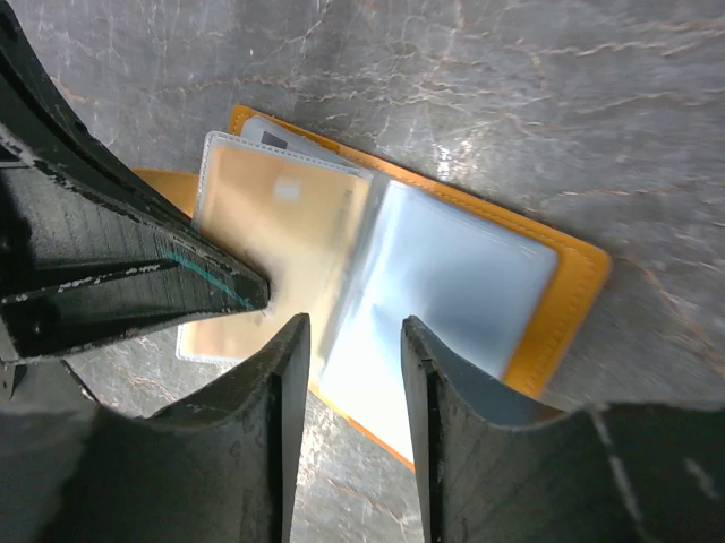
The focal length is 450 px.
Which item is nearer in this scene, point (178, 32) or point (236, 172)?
point (236, 172)

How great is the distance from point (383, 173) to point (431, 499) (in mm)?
108

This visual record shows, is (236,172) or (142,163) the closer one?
(236,172)

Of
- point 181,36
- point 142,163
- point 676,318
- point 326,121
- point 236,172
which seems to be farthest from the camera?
point 142,163

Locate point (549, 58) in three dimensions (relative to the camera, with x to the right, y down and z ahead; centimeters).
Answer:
(5.6, -6.4, 13.1)

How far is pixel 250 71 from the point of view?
0.189 metres

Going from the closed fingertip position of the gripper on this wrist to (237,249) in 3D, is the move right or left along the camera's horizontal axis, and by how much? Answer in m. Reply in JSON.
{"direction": "left", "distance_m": 0.042}

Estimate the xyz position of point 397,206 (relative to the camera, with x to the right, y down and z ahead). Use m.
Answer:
(0.013, -0.024, 0.161)

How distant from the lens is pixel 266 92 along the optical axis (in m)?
0.187

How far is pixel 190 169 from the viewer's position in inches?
8.59

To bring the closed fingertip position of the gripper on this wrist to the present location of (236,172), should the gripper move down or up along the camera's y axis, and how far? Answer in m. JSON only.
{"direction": "up", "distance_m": 0.051}

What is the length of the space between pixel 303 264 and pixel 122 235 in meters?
0.062

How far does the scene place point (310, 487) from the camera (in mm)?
211

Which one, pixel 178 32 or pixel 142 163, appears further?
pixel 142 163

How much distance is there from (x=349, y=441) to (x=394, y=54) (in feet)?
0.514

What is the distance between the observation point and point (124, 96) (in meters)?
0.237

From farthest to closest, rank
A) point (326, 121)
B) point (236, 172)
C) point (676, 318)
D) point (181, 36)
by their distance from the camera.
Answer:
point (181, 36)
point (326, 121)
point (236, 172)
point (676, 318)

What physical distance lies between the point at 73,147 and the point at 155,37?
11.4cm

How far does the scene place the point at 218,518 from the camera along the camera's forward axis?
0.061m

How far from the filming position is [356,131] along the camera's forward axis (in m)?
0.168

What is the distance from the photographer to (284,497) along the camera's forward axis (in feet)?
0.317

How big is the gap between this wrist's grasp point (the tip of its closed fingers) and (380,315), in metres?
0.023

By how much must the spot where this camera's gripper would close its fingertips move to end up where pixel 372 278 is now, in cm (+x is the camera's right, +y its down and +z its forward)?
(0.7, -1.5, 2.1)

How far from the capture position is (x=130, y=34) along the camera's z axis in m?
0.226

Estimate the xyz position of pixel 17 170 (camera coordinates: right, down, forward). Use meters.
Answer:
(-0.094, -0.028, 0.120)

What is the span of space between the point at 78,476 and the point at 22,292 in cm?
12.6

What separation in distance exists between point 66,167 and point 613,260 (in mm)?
159
